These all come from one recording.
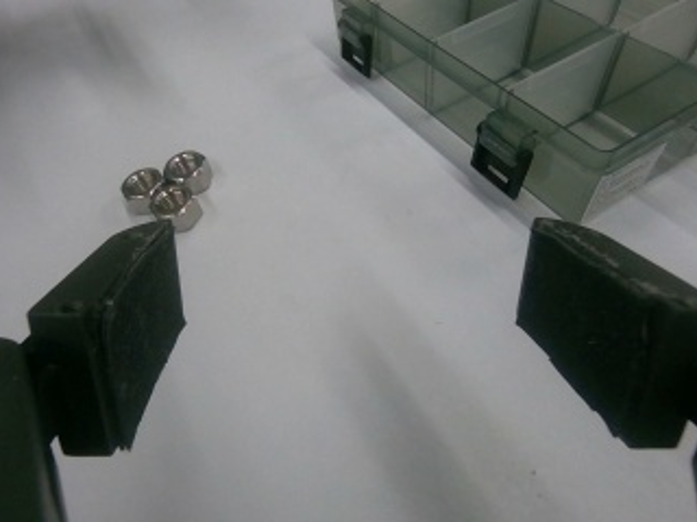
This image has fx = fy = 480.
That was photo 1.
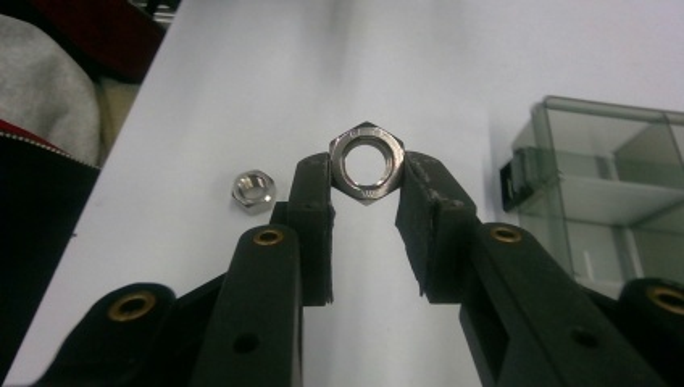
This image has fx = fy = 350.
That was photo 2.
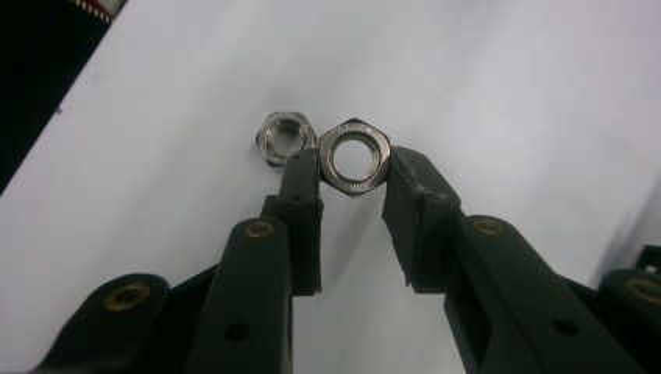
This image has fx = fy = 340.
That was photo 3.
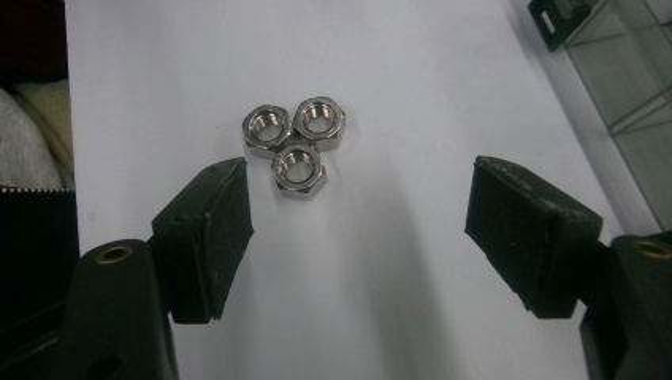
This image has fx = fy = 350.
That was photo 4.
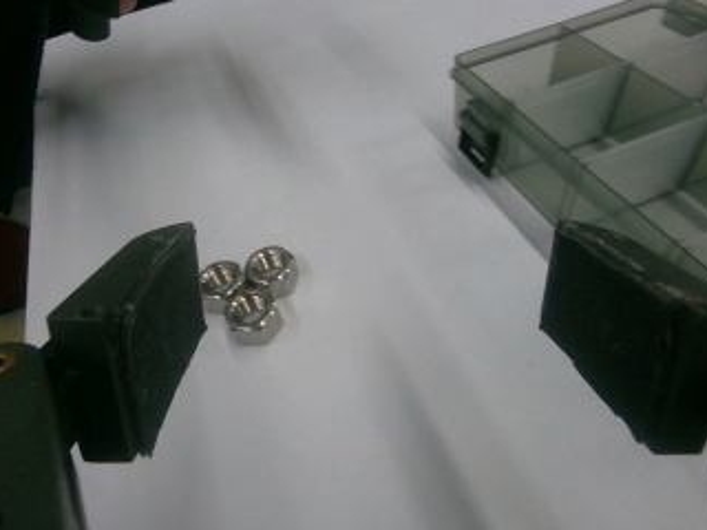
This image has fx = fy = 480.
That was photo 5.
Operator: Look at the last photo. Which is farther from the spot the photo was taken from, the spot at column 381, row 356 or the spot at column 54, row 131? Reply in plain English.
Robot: Probably the spot at column 54, row 131.
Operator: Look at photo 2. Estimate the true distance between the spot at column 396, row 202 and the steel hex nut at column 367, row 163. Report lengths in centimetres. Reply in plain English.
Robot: That's roughly 3.0 centimeters.
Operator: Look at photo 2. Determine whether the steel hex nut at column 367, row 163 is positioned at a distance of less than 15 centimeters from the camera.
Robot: No.
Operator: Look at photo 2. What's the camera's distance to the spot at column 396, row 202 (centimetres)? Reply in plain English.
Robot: Roughly 19.8 centimeters.
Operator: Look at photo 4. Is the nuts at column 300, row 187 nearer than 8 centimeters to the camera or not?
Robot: No.
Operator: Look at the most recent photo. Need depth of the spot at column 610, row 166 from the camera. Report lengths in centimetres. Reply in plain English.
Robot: Its depth is about 19.0 centimeters.
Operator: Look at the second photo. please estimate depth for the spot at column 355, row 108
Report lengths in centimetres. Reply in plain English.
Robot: The depth is 22.7 centimeters.
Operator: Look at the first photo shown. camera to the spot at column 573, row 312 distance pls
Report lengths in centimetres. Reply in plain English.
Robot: Roughly 8.8 centimeters.
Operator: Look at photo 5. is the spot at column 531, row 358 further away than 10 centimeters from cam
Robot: Yes.
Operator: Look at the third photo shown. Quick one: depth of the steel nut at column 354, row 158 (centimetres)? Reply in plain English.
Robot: About 13.2 centimeters from the camera.
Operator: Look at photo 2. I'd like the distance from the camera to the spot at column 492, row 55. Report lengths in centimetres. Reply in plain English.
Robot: Its depth is about 25.6 centimeters.
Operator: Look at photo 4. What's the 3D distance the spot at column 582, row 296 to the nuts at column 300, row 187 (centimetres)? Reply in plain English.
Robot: That's roughly 9.7 centimeters.
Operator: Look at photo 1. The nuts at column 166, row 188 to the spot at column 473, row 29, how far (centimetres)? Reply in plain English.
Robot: Estimated: 16.3 centimeters.
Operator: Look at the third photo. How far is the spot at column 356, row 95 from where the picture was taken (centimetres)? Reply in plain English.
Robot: Close to 13.8 centimeters.
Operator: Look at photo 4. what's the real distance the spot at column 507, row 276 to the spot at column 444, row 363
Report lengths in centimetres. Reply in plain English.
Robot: roughly 6.0 centimeters
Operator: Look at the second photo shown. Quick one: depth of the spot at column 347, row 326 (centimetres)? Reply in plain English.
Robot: Its depth is about 16.7 centimeters.
